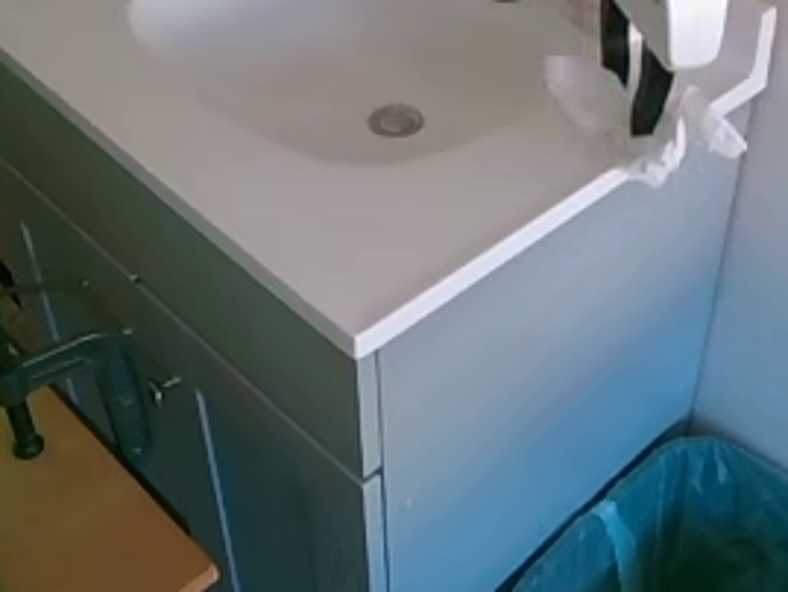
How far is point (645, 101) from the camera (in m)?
0.863
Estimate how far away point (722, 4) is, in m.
0.767
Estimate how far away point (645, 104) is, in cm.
86.5
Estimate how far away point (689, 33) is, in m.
0.771
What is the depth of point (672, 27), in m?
0.765
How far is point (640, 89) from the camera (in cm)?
86.2
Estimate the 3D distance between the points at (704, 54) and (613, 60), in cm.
15.5
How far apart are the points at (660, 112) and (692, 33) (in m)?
0.117
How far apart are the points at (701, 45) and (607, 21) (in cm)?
14.9
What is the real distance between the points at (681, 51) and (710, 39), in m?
0.022
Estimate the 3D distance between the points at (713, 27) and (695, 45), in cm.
1.7
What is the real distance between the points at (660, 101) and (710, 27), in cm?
10.7
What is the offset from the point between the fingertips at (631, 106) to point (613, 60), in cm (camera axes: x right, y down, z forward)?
-1.3, -3.8, 0.9
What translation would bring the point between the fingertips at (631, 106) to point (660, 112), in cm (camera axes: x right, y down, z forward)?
1.8, 0.5, -4.4
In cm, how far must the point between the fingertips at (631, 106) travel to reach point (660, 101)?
5.5
